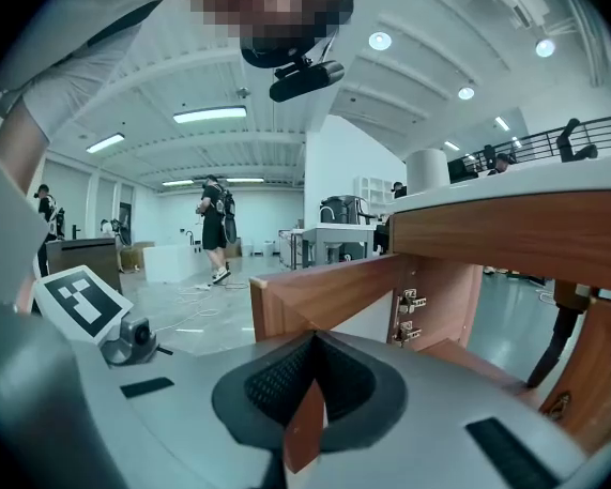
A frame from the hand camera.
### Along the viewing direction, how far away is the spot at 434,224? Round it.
Roughly 20 centimetres.

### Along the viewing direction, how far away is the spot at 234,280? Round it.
Roughly 268 centimetres.

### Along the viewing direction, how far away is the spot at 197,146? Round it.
Roughly 329 centimetres.

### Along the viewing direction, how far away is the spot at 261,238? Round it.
Roughly 581 centimetres.

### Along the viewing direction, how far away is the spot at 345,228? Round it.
Roughly 101 centimetres.

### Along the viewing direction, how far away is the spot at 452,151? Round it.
Roughly 578 centimetres.

